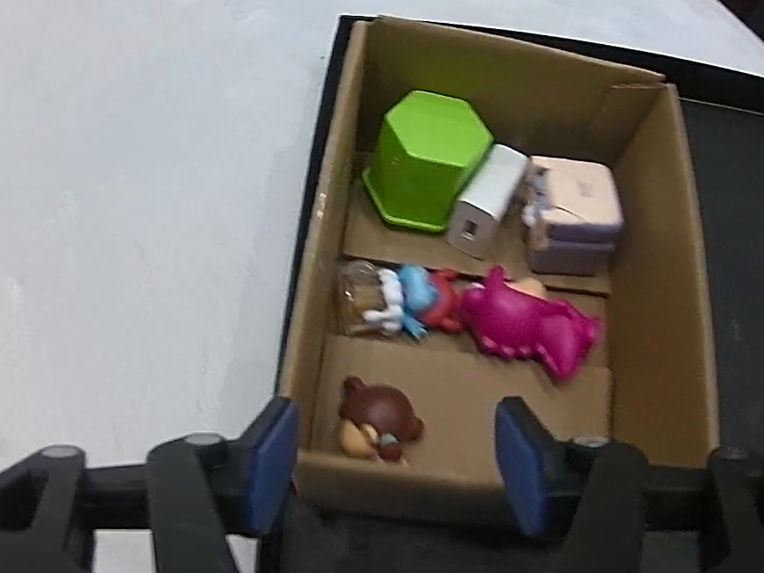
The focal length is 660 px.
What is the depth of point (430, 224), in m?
0.320
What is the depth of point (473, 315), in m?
0.297
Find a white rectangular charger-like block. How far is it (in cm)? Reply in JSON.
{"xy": [488, 207], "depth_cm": 29.8}
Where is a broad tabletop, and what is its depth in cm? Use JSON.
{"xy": [55, 128], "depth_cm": 36.6}
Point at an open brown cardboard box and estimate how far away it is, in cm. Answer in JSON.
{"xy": [672, 286], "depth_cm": 25.8}
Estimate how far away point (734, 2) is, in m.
0.591
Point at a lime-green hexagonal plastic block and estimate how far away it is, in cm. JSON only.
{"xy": [429, 167], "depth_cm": 29.0}
